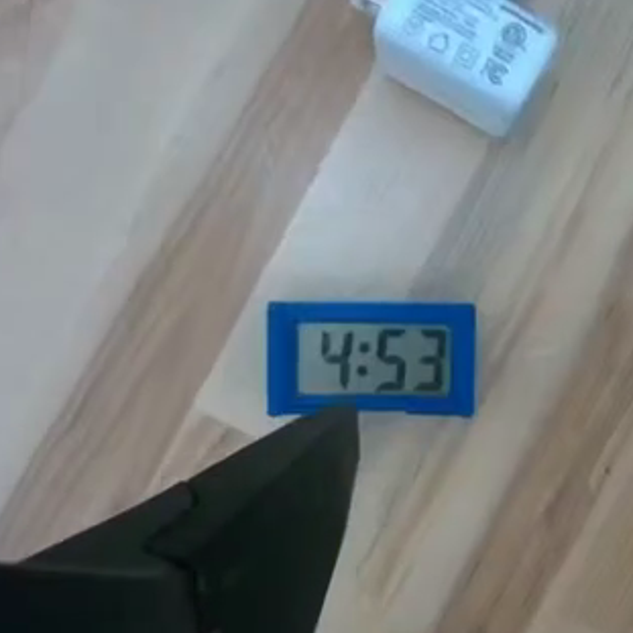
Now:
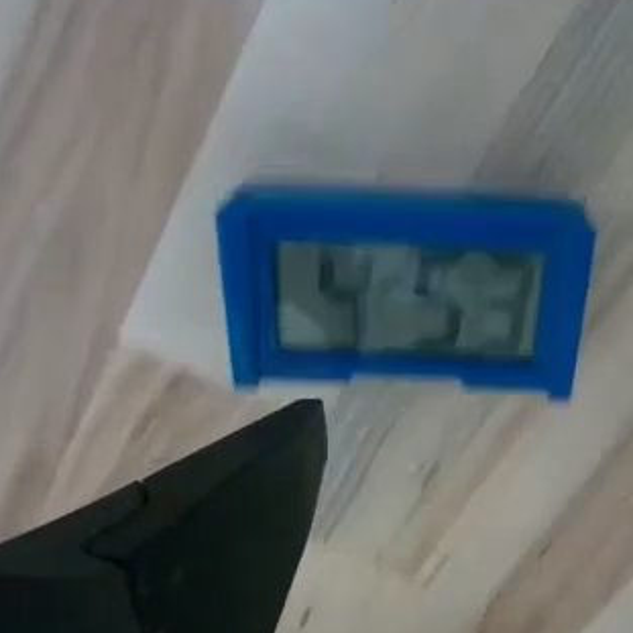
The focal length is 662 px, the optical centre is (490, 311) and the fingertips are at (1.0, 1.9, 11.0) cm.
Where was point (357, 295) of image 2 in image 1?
[343, 358]
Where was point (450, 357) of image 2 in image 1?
[400, 396]
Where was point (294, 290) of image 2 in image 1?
[306, 356]
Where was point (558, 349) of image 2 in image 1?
[463, 387]
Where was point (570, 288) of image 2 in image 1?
[467, 347]
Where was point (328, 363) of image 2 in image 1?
[326, 402]
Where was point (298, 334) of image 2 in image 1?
[308, 384]
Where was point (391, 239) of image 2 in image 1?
[363, 321]
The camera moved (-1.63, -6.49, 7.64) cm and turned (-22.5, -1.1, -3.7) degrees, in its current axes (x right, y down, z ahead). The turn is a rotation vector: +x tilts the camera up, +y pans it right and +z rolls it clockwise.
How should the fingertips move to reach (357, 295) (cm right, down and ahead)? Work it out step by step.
Match in image 1: (343, 358)
Lens distortion: small
Corrected for the turn = (343, 358) rotated by (22.5, 1.1, 3.7) degrees = (355, 81)
Shift in y = 81 - 295 = -214 px
Pixels from centre = 81 - 311 = -230 px
Depth = (focal length * move down - pixels from centre * move ahead) / shift = (662 * (-6.49) - (-230) * 7.64) / (-214) = (-4296.38 - (-1757.2)) / (-214) = -2539.18 / (-214) = 11.9 cm
Right of the camera = (x - centre x) * depth / focal length = (357 - 490) * 11.9 / 662 = -2.4 cm
Down from the camera = (y - centre y) * depth / focal length = (295 - 311) * 11.9 / 662 = -0.3 cm
Offset = (right, down, depth) - fingertips = (-2.4, -0.3, 11.9) - (1.0, 1.9, 11.0) = (-3.4, -2.2, 0.9) cm
Between the fingers? no
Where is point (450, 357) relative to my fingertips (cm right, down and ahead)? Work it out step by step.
Match in image 1: (400, 396)
Lens distortion: small
Corrected for the turn = (400, 396) rotated by (22.5, 1.1, 3.7) degrees = (414, 126)
Shift in y = 126 - 357 = -231 px
Pixels from centre = 126 - 311 = -185 px
Depth = (focal length * move down - pixels from centre * move ahead) / shift = (662 * (-6.49) - (-185) * 7.64) / (-231) = (-4296.38 - (-1413.4)) / (-231) = -2882.98 / (-231) = 12.5 cm
Right of the camera = (x - centre x) * depth / focal length = (450 - 490) * 12.5 / 662 = -0.8 cm
Down from the camera = (y - centre y) * depth / focal length = (357 - 311) * 12.5 / 662 = 0.9 cm
Offset = (right, down, depth) - fingertips = (-0.8, 0.9, 12.5) - (1.0, 1.9, 11.0) = (-1.8, -1.0, 1.5) cm
Between the fingers? no
